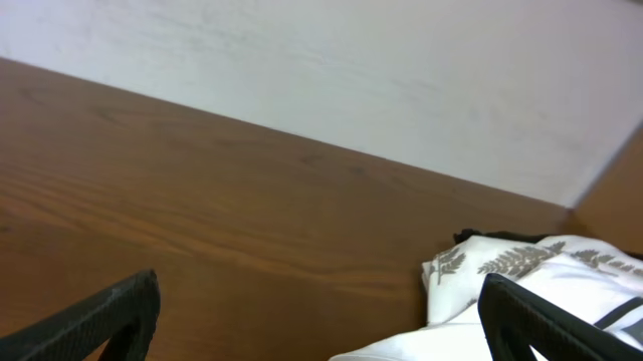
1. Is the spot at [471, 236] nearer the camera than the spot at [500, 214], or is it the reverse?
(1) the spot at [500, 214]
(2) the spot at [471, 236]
(2)
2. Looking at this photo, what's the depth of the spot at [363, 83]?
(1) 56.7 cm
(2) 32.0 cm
(1)
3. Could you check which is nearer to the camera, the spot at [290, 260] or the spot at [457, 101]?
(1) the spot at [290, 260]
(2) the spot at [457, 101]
(1)
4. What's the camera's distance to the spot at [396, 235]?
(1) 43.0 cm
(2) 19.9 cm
(1)
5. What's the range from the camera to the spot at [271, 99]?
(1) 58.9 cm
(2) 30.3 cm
(1)
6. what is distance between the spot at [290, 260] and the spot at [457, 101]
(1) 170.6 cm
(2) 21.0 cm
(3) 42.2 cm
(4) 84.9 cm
(3)
